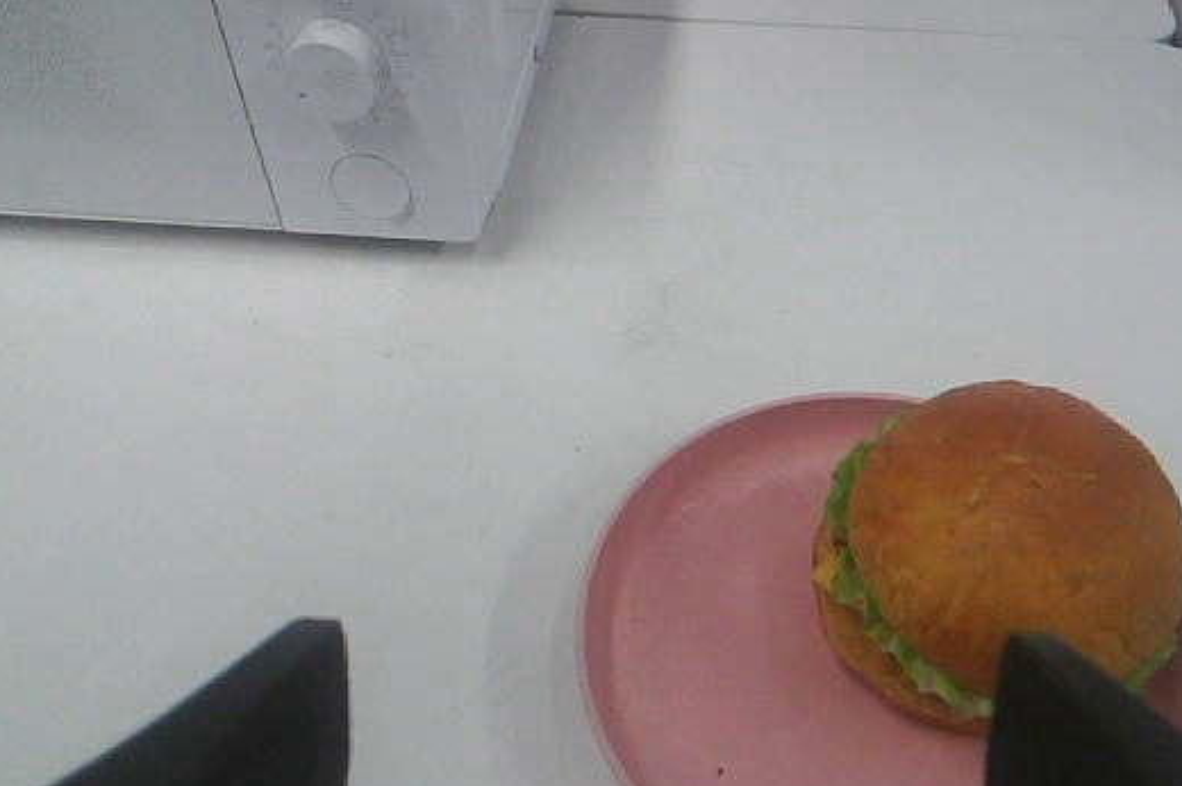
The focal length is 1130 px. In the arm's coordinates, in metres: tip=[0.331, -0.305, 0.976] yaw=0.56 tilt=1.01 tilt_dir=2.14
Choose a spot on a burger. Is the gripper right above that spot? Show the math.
Burger: pixel (1012, 532)
Spot straight below the gripper: below the picture
Error right in the picture ~ 0.092 m
Error up in the picture ~ 0.109 m
Picture right, in the arm's axes = (cos(yaw), sin(yaw)) = (cos(0.56), sin(0.56)) = (0.847, 0.531)
Picture up, in the arm's axes = (-sin(yaw), cos(yaw)) = (-0.531, 0.847)
Move = error right * picture right + error up * picture up = 0.092 * (0.847, 0.531) + 0.109 * (-0.531, 0.847) = (0.020, 0.141) m
New position = tip + move = (0.331, -0.305) + (0.020, 0.141) = (0.351, -0.164) m
Length of the move = sqrt(0.020**2 + 0.141**2) = 0.142 m
Lined up (within 0.02 m)? 0.142 >= 0.02, so no
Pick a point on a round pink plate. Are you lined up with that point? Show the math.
Round pink plate: pixel (683, 703)
Spot straight below the gripper: below the picture
Error right in the picture ~ 0.005 m
Error up in the picture ~ 0.103 m
Picture right, in the arm's axes = (cos(yaw), sin(yaw)) = (cos(0.56), sin(0.56)) = (0.847, 0.531)
Picture up, in the arm's axes = (-sin(yaw), cos(yaw)) = (-0.531, 0.847)
Move = error right * picture right + error up * picture up = 0.005 * (0.847, 0.531) + 0.103 * (-0.531, 0.847) = (-0.050, 0.090) m
New position = tip + move = (0.331, -0.305) + (-0.050, 0.090) = (0.281, -0.215) m
Length of the move = sqrt((-0.050)**2 + 0.090**2) = 0.103 m
Lined up (within 0.02 m)? 0.103 >= 0.02, so no
